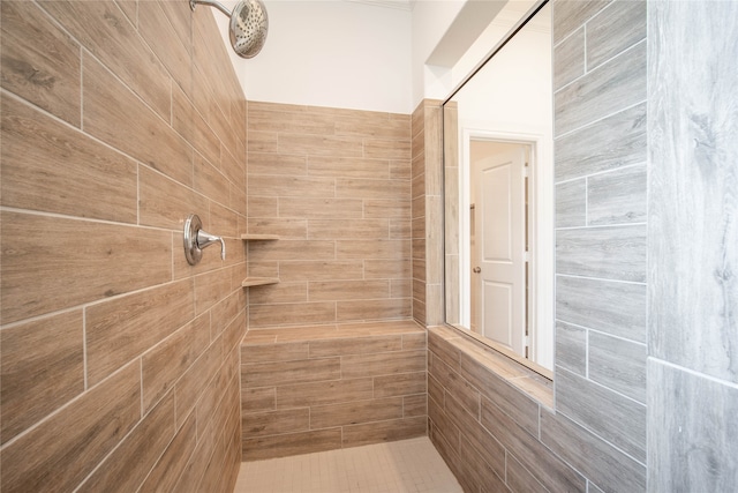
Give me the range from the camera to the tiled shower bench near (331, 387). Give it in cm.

around 192.7 centimeters

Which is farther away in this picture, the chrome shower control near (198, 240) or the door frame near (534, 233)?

the door frame

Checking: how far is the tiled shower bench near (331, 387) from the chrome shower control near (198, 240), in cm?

around 116.4 centimeters

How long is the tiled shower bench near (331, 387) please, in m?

around 1.061 meters

